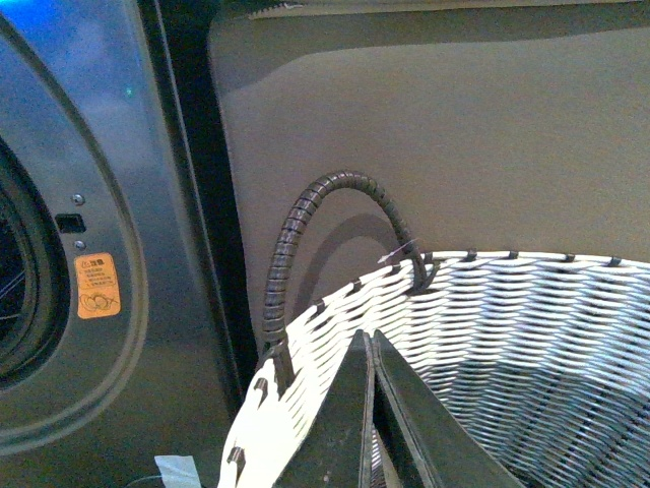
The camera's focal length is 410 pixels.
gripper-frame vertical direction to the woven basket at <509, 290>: down
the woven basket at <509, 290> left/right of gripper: right
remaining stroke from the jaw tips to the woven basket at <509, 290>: 18.8 centimeters
